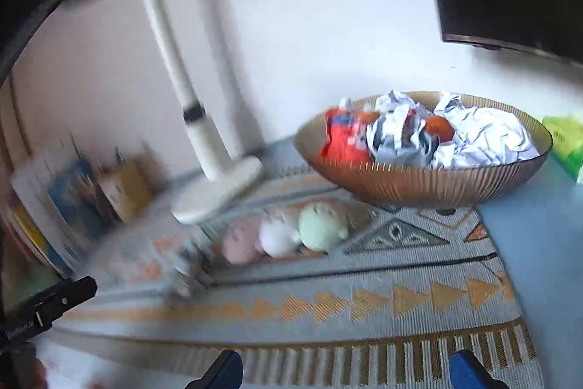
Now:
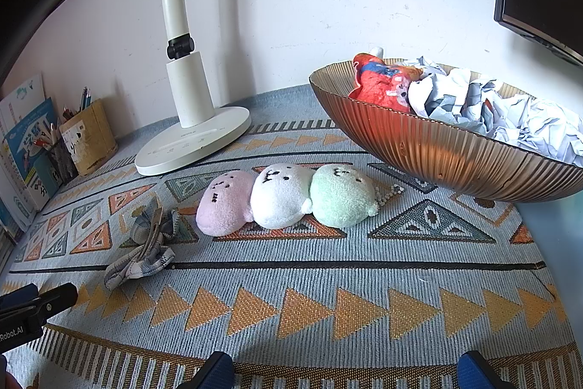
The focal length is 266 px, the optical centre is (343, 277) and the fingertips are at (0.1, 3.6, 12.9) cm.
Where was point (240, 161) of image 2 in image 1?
[255, 204]
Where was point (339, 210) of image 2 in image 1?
[319, 238]
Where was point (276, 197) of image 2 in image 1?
[275, 234]
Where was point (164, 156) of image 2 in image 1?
[196, 204]
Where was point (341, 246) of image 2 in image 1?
[323, 262]
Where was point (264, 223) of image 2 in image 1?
[270, 252]
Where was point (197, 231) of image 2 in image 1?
[226, 261]
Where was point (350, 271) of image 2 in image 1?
[328, 279]
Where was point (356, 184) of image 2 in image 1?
[329, 217]
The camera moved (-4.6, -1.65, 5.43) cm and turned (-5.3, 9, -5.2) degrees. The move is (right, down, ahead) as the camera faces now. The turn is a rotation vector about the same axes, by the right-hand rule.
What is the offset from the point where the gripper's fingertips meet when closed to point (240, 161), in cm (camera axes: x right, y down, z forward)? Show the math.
Same point in image 1: (255, 204)
Lens distortion: too large to triangulate
Depth ≈ 21.8 cm
Right of the camera ≈ -9.7 cm
Down from the camera ≈ -10.8 cm
Offset = (right, down, depth) − fingertips = (-9.7, -10.8, 21.8) − (0.1, 3.6, 12.9) = (-9.8, -14.4, 8.9) cm
Is that point where the fingertips would close? no
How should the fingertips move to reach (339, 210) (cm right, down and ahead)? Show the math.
Same point in image 1: (319, 238)
Lens distortion: small
Corrected for the turn = (319, 238) rotated by (5.3, -9, 5.2) degrees = (280, 207)
Shift in x = 280 − 339 = -59 px
Pixels from centre = 280 − 343 = -63 px
Depth = (focal length × move right − pixels from centre × move ahead) / shift = (266 × (-4.6) − (-63) × 5.43) / (-59) = (-1223.6 − (-342.09)) / (-59) = -881.51 / (-59) = 14.9 cm
Right of the camera = (x − centre x) × depth / focal length = (339 − 343) × 14.9 / 266 = -0.2 cm
Down from the camera = (y − centre y) × depth / focal length = (210 − 277) × 14.9 / 266 = -3.8 cm
Offset = (right, down, depth) − fingertips = (-0.2, -3.8, 14.9) − (0.1, 3.6, 12.9) = (-0.3, -7.4, 2.0) cm
Is that point where the fingertips would close? no
